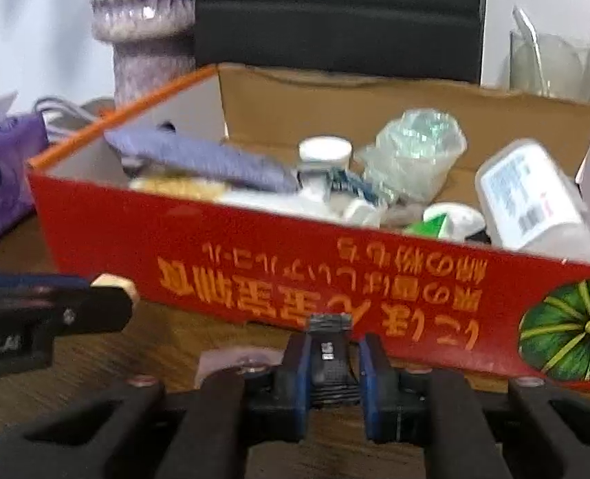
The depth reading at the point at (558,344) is 18.9 centimetres.
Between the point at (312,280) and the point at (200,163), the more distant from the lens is the point at (200,163).
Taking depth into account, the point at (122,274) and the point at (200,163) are 7.2 centimetres apart.
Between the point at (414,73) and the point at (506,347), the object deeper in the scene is the point at (414,73).
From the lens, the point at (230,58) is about 43.9 centimetres away.
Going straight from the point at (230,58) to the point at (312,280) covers 29.5 centimetres.
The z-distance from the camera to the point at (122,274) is 26.4 centimetres.
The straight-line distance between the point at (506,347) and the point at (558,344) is 2.3 centimetres.
